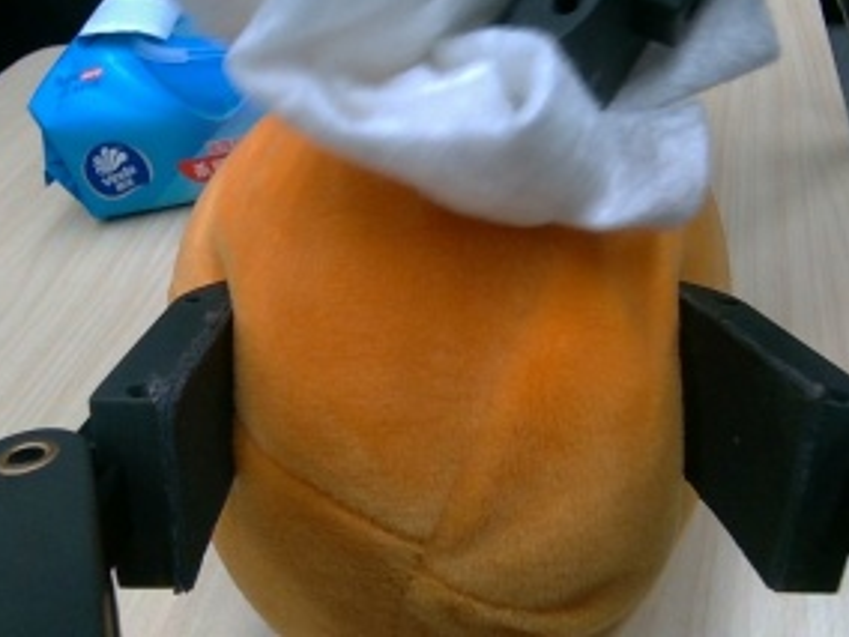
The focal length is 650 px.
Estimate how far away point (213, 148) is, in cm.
29.7
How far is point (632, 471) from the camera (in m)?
0.08
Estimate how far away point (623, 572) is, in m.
0.08
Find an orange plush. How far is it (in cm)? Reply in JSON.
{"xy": [458, 503], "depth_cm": 7.4}
